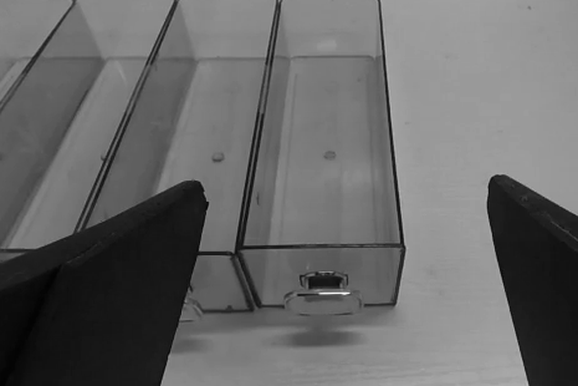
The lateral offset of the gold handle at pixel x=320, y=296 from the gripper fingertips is 0.016 m to the left.
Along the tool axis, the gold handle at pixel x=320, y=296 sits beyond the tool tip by 0.009 m.
